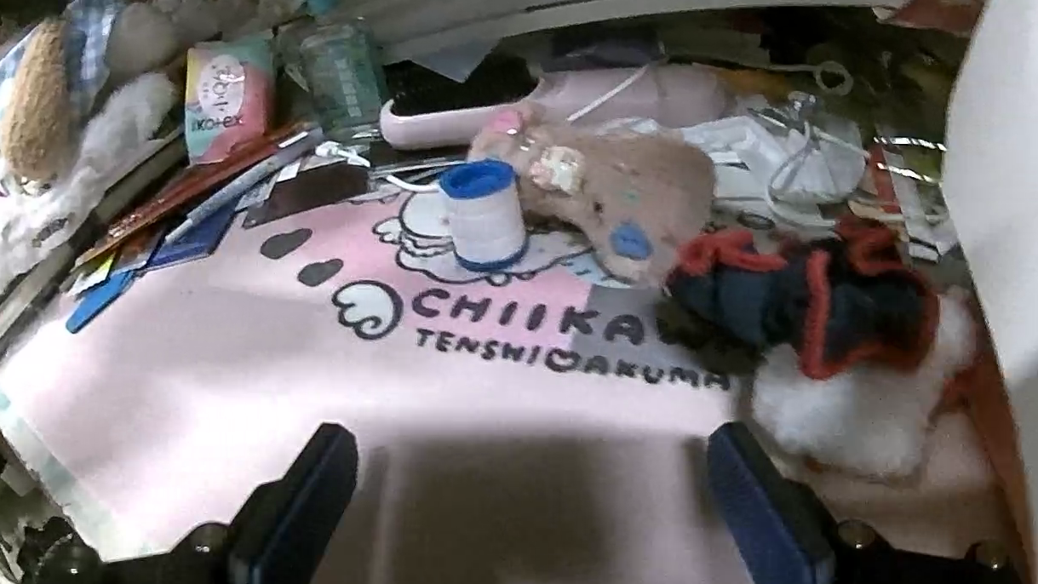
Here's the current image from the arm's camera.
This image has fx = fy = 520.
Give the 3D coordinates of the tissue pack relative to the camera origin, in centimeters, with the axis convention x right, y up, z backward.
[-21.7, 13.1, -30.9]

Write the position of the blue-capped white roll relative to the camera as x, y, z, in centimeters, using the axes x right, y up, z backward.
[-1.9, 2.6, -18.7]

In the camera's frame, with x right, y up, z backward, what is the (x, y, z) position of the beige plush toy in centimeters?
[3.1, 3.2, -18.1]

